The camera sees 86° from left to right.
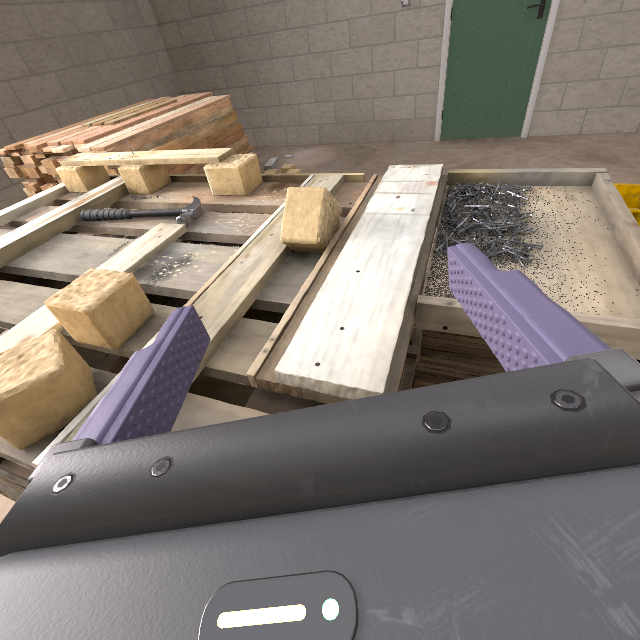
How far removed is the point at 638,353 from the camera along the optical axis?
0.392 meters

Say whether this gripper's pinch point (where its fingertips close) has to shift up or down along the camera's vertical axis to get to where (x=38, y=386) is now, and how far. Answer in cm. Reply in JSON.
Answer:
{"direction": "down", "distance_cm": 8.1}

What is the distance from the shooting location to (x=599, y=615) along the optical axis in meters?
0.034

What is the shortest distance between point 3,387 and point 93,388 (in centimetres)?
8.9

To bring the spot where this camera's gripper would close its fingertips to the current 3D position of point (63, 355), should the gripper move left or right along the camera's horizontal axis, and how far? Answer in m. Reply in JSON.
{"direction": "left", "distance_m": 0.292}

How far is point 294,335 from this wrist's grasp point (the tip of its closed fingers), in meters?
0.265

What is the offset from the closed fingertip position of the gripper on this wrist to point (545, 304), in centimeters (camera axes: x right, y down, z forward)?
(6.2, 0.6, -5.7)

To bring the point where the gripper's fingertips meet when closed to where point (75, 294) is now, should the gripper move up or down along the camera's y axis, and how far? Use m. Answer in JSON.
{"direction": "up", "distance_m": 0.025}

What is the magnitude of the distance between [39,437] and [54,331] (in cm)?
12.3

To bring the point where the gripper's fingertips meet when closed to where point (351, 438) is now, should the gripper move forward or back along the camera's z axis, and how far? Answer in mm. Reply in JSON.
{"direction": "back", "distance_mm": 93}

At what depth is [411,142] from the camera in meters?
3.867

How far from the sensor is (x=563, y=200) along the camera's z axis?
661mm

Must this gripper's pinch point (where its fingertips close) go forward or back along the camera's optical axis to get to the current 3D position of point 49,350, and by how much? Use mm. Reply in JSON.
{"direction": "forward", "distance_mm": 240}

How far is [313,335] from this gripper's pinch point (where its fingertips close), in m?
0.259

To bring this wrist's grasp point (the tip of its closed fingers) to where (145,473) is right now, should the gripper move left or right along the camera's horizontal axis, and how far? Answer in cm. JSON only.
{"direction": "left", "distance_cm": 3.2}

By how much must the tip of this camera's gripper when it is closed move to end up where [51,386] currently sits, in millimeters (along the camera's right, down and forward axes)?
(-289, 82, 219)

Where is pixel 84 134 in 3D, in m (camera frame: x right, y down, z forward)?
(-1.299, -1.023, 1.901)

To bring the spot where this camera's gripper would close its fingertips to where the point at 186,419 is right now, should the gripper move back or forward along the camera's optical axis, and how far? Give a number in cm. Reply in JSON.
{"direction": "forward", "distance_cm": 24.2}

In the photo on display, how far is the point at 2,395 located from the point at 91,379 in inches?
3.87

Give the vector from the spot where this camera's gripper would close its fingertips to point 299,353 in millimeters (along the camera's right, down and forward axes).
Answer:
(-23, 48, 238)
